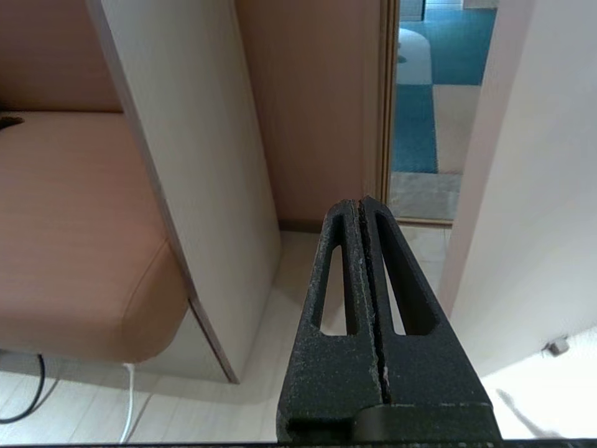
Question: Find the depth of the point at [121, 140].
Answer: The camera is separated from the point at [121, 140] by 88.6 centimeters.

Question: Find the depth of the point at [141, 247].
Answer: The camera is separated from the point at [141, 247] by 67.2 centimeters.

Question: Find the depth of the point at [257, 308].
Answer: The camera is separated from the point at [257, 308] by 102.2 centimeters.

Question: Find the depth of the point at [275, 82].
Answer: The camera is separated from the point at [275, 82] by 93.8 centimeters.

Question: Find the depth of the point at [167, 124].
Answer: The camera is separated from the point at [167, 124] by 61.9 centimeters.

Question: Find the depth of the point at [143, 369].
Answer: The camera is separated from the point at [143, 369] by 100.6 centimeters.

